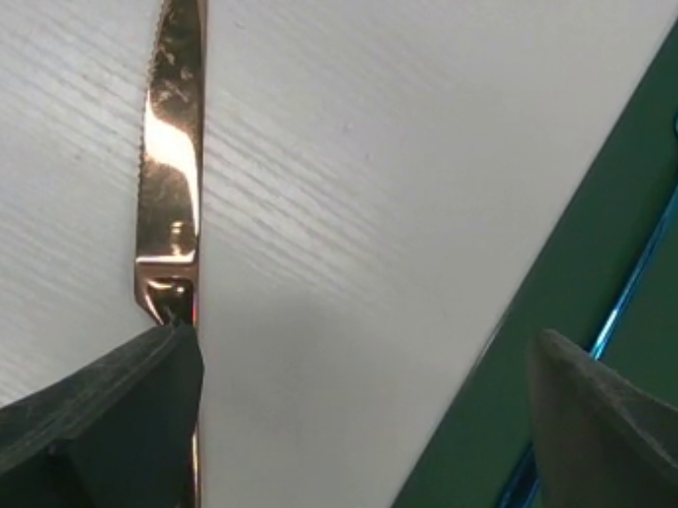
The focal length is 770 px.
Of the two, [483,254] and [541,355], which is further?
[483,254]

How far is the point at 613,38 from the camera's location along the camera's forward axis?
0.917ft

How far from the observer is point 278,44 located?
0.254m

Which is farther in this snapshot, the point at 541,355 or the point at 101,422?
the point at 541,355

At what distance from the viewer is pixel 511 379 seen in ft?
0.895

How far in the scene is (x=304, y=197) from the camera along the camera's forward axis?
0.843 ft

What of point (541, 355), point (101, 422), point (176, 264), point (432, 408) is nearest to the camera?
point (101, 422)

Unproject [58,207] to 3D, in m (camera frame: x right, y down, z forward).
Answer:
(-0.086, -0.014, 0.241)

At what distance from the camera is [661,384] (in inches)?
11.23

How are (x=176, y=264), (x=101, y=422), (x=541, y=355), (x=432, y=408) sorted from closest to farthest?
(x=101, y=422)
(x=541, y=355)
(x=176, y=264)
(x=432, y=408)

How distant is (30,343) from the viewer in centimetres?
24.0

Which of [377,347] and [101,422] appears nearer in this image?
[101,422]

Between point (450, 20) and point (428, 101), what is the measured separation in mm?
30

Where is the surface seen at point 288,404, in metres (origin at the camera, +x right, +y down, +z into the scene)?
(-0.016, 0.050, 0.257)

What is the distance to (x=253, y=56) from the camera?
0.253 m

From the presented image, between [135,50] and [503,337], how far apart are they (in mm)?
156

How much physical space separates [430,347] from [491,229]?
0.154 feet

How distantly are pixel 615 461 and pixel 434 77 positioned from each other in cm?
19.8

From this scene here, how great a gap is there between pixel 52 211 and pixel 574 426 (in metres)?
0.184

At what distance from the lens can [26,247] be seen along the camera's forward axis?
0.239 metres

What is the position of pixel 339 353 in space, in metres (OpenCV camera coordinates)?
(0.001, 0.033, 0.260)

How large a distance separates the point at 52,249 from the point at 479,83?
5.97 inches

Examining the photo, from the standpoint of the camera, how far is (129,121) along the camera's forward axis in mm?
245
